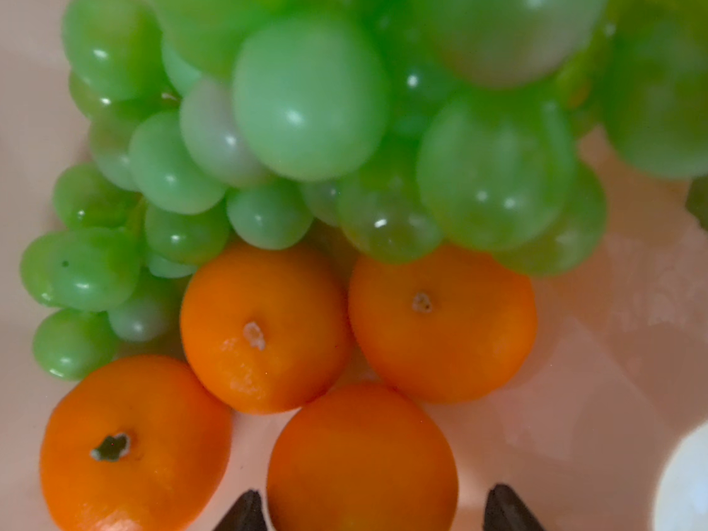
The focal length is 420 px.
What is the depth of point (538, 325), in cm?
10.3
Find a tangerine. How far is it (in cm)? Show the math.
Position in the image: (137, 441)
Edges: (71, 391), (192, 519)
Size in the image = √((192 − 71)² + (519 − 391)²) = 176 px
Physical size ≈ 4.1 cm
Depth = focal length × physical size ÷ size in the image = 420 × 4.1 ÷ 176 = 9.8 cm
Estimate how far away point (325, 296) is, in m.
0.106
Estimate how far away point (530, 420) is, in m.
0.101
